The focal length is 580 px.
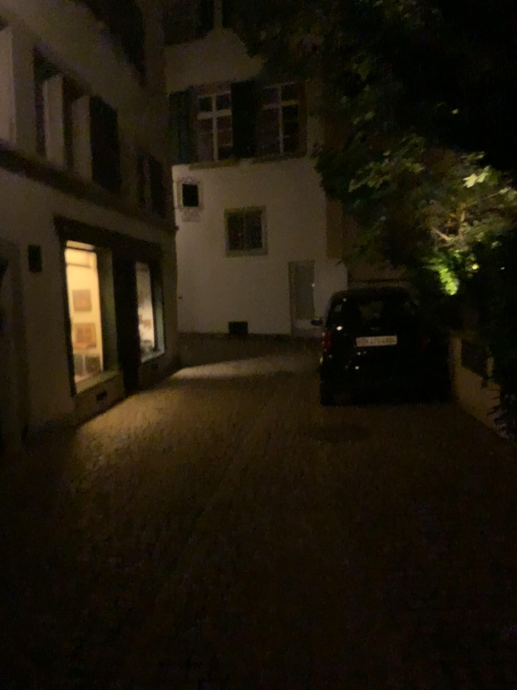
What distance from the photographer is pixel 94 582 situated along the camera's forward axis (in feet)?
10.3

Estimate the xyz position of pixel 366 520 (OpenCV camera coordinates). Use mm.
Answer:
(710, 1191, 3783)

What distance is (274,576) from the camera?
3.12 m

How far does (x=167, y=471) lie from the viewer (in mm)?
4934

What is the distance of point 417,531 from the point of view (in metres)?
3.58

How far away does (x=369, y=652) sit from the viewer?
2441 mm

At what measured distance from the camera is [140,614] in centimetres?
283

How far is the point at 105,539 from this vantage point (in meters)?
3.67

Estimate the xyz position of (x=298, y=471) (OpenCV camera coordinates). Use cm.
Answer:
(35, 112, 483)

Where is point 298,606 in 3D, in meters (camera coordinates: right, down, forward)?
(0.20, 1.31, 2.82)

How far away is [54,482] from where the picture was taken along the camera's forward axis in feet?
15.3

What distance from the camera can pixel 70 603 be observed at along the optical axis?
9.53 ft

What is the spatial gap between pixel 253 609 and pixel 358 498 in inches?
60.6

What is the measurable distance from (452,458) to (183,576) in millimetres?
2724
